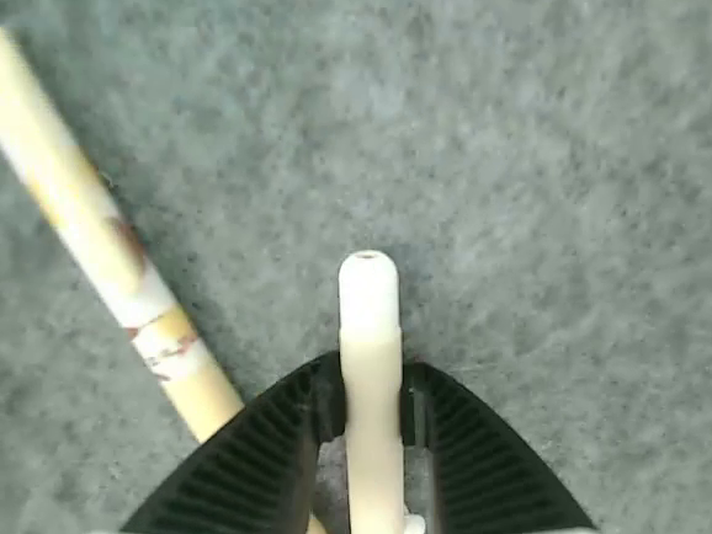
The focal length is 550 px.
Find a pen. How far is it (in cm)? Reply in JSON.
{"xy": [367, 309], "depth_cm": 10.5}
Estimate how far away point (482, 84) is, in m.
0.105
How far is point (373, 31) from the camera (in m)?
0.101
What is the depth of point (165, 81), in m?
0.102
